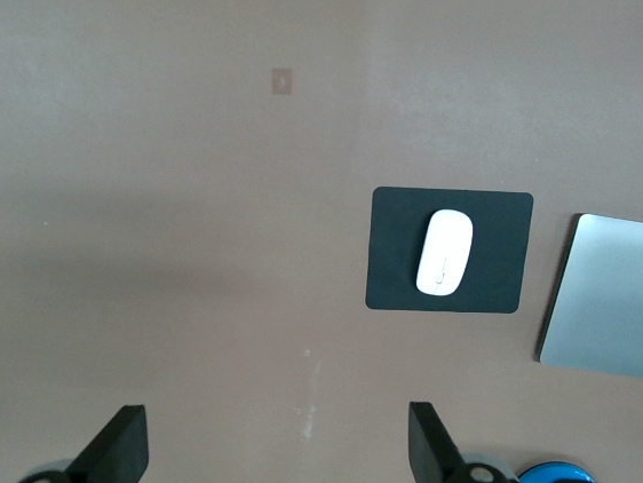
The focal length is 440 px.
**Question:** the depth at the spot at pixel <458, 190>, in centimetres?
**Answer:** 56.9 cm

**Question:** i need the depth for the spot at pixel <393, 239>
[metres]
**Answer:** 0.578 m

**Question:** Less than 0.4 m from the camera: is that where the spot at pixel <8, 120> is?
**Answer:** No

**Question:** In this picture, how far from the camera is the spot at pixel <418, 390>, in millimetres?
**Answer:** 626 mm

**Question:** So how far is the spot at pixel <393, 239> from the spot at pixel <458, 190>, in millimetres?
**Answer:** 103 mm

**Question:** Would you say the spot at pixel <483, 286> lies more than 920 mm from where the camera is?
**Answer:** No

